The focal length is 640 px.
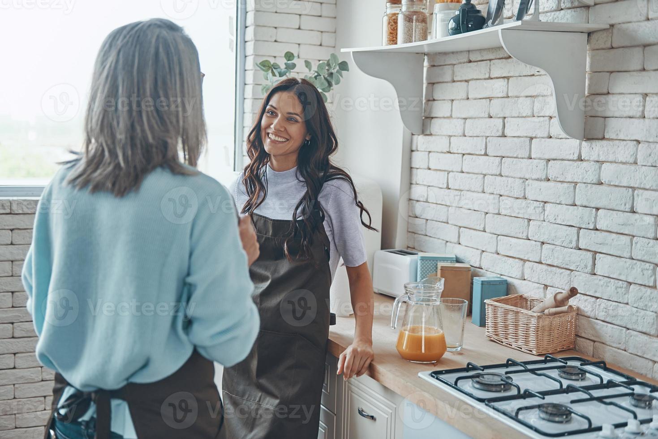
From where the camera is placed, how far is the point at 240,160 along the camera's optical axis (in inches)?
128

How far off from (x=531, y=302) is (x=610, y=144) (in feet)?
1.97

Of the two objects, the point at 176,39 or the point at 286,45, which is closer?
the point at 176,39

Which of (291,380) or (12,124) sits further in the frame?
(12,124)

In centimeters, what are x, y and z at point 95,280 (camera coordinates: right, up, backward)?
(-44, -11, -119)

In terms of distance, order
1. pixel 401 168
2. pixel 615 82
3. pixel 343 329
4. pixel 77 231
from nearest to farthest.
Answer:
pixel 77 231, pixel 615 82, pixel 343 329, pixel 401 168

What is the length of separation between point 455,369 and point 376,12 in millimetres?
1751

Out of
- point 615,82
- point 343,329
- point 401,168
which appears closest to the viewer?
point 615,82

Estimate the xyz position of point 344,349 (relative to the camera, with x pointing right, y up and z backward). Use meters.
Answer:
(0.05, -0.41, -2.04)

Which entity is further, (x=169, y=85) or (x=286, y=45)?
(x=286, y=45)

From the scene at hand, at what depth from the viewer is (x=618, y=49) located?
1.85 meters

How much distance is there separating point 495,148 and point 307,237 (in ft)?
2.71

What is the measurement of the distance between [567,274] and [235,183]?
1.15m

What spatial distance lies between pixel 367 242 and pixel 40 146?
1.53 metres

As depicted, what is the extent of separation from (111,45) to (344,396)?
135 cm

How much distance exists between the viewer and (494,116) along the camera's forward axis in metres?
2.36

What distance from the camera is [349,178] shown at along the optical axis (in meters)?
2.11

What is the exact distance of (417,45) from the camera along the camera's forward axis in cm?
230

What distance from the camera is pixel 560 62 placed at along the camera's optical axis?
6.25 feet

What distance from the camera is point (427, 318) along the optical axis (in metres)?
1.91

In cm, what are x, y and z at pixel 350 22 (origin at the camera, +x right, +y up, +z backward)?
(10, 96, -311)

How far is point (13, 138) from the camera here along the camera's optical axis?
281 centimetres

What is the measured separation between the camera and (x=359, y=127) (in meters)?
3.06
